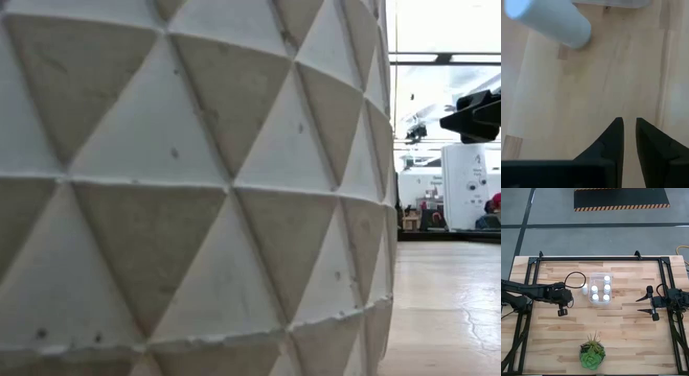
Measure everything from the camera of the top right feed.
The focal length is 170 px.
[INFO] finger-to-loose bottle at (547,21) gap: 10.8cm
